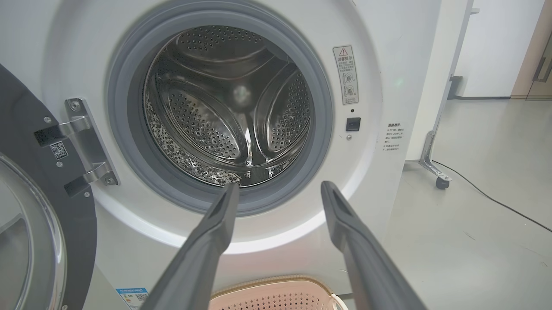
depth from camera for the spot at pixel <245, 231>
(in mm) 365 millimetres.
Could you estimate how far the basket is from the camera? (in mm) 433 millimetres.
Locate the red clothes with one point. I can't see the red clothes here.
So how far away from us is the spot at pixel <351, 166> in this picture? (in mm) 311 millimetres.
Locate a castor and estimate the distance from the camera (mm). <440, 182>, 911 millimetres
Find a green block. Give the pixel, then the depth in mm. I can't answer that: there isn't a green block in the photo.
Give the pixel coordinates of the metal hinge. <86, 142>
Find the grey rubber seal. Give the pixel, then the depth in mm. <125, 129>, 297 millimetres
